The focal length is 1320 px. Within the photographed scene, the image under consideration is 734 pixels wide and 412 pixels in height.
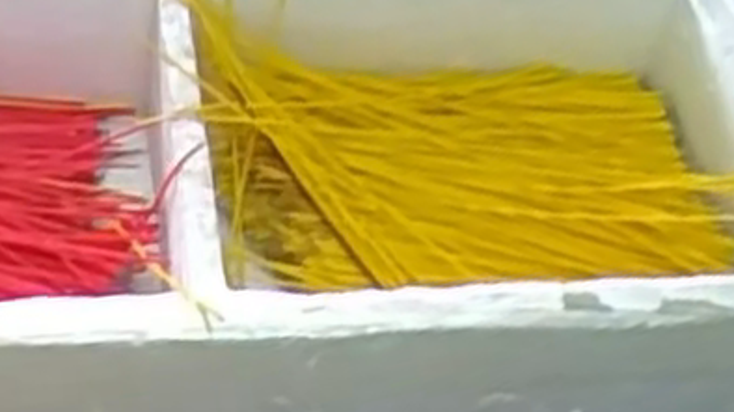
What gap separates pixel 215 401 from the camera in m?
0.327

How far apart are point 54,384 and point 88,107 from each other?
0.500 ft

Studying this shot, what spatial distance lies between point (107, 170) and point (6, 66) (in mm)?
53

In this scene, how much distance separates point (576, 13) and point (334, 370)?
0.608 ft

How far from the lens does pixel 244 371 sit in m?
0.320

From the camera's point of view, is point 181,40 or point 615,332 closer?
point 615,332

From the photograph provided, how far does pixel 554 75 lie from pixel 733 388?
5.60 inches

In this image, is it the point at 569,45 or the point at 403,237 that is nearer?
the point at 403,237

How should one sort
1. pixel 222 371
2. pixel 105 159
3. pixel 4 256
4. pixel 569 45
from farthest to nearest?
pixel 569 45 > pixel 105 159 > pixel 4 256 > pixel 222 371

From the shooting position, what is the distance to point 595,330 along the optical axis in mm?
331

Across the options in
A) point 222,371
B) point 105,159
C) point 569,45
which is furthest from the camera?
point 569,45

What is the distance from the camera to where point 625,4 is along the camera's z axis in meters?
0.457

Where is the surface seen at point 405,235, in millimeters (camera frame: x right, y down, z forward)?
(11, 9, 391)

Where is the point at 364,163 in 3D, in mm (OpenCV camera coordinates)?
(-1, -13, 406)

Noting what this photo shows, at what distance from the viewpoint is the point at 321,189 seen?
39.0cm

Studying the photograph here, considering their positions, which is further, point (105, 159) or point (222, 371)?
point (105, 159)

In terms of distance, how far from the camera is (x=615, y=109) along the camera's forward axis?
45.4 cm

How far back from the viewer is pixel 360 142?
16.22 inches

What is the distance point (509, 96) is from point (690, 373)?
13.5 cm

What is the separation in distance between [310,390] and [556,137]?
15.1 cm

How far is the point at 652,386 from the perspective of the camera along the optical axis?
352 mm

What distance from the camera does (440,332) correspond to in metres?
0.324

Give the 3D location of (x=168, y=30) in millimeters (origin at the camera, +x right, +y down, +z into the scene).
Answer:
(-61, -54, 406)
